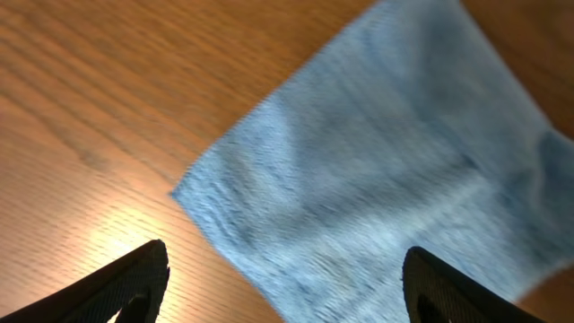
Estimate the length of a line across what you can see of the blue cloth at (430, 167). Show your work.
True span ≈ 24.7 cm
Opposite edges: (269, 300), (524, 91)
Span in pixels = sqrt((524 - 269)^2 + (300 - 91)^2) = 330 px
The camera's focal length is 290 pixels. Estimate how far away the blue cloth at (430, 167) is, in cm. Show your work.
Depth = focal length * true span / span in pixels = 290 * 24.7 / 330 = 21.7 cm
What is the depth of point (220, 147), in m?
0.204
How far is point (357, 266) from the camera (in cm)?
21.4
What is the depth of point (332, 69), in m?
0.207
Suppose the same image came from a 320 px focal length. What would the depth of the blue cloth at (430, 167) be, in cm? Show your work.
Depth = focal length * true span / span in pixels = 320 * 24.7 / 330 = 24.0 cm
